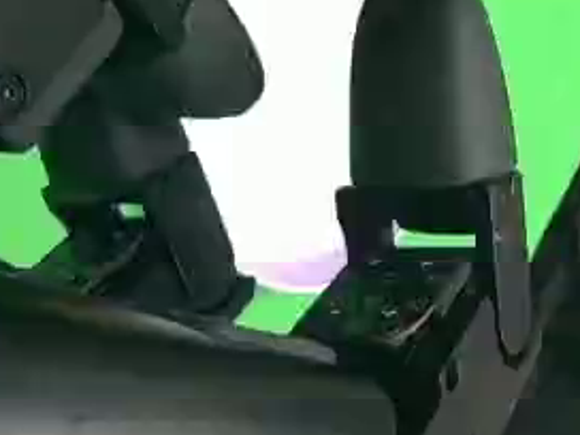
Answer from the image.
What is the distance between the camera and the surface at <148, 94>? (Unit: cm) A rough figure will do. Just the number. 12
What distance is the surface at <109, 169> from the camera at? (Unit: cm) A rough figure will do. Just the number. 13
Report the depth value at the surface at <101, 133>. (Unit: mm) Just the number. 127
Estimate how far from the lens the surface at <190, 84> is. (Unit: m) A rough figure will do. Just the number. 0.12
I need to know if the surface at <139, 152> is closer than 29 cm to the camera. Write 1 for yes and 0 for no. 1
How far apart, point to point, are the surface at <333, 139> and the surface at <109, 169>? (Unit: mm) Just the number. 254
